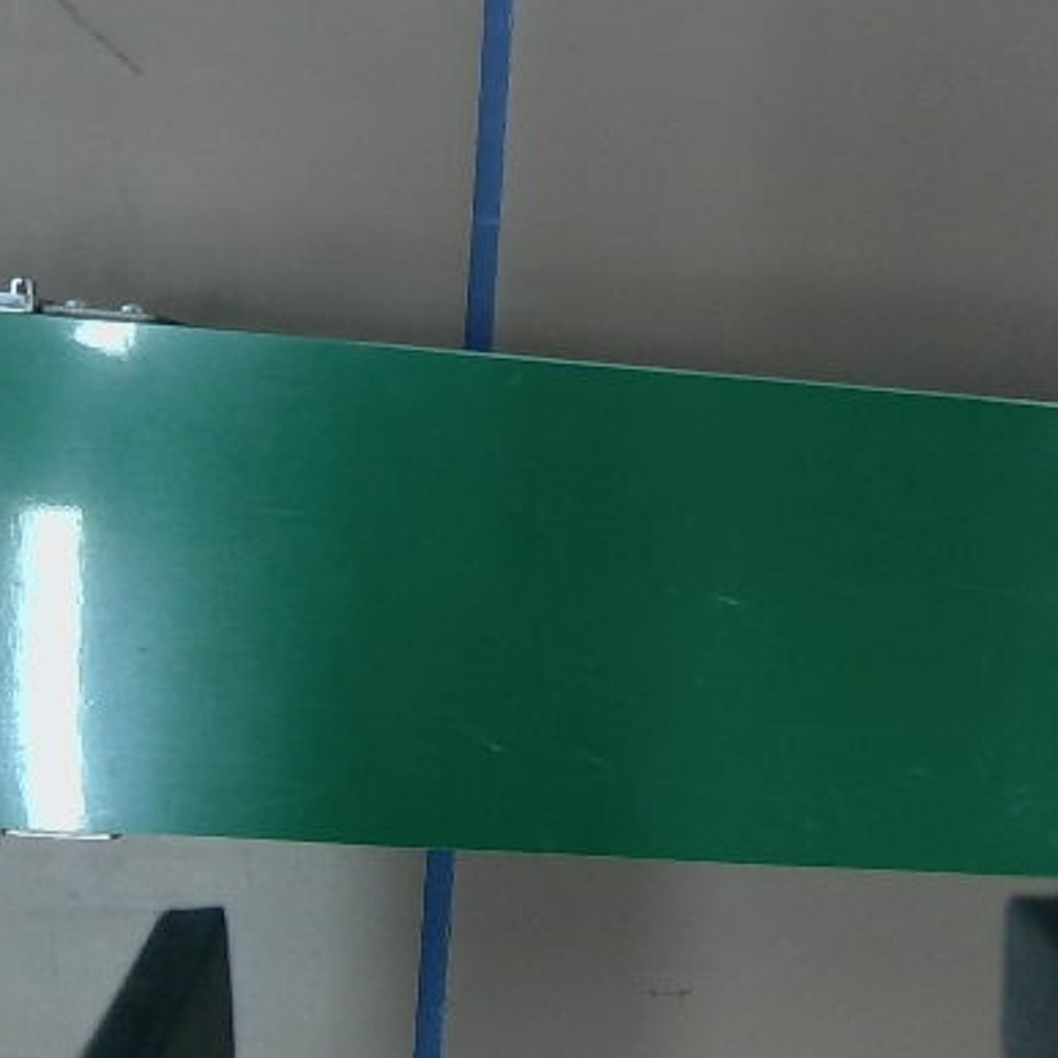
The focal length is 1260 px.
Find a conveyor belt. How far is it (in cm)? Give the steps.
Pixel: (556, 600)
Edges: (545, 850), (582, 365)
Size in the image = sqrt((582 - 545)^2 + (850 - 365)^2) = 486 px
True size: about 14.6 cm
Depth = focal length * true size / size in the image = 1260 * 14.6 / 486 = 37.9 cm
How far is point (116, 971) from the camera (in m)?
0.44
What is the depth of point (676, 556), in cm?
38.3
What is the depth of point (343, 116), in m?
0.43
